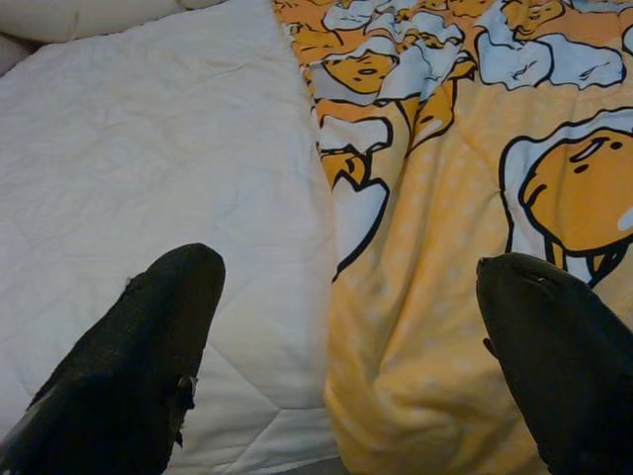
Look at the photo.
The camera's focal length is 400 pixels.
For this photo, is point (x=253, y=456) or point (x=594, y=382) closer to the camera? point (x=594, y=382)
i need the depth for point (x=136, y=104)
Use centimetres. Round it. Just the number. 70
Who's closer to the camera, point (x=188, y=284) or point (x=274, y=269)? point (x=188, y=284)
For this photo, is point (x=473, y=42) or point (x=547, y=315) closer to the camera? point (x=547, y=315)
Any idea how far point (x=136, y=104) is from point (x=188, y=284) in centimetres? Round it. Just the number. 73
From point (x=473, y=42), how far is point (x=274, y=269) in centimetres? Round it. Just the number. 40
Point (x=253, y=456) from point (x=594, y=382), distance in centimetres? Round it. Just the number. 34
